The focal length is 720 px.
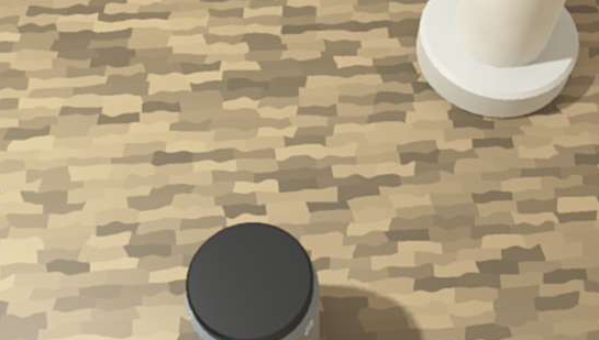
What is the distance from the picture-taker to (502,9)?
538mm

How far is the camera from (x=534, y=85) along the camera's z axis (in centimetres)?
58.7

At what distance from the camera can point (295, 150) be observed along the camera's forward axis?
1.978 ft

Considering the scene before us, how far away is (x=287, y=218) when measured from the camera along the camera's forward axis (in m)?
0.574

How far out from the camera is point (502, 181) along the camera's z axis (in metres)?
0.584

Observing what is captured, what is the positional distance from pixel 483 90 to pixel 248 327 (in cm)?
29.3

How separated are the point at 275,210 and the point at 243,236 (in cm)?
13.7

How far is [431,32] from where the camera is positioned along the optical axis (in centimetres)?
61.5

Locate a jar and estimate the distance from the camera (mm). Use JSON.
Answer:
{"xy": [255, 304], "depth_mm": 421}

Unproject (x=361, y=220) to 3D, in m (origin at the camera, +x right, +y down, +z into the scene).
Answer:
(0.049, 0.040, 0.571)

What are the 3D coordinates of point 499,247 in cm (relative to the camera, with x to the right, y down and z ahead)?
(15.6, 6.0, 55.7)

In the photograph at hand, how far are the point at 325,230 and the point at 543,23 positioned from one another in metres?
0.234

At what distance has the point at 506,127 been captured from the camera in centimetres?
60.9

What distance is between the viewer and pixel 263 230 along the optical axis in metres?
0.443
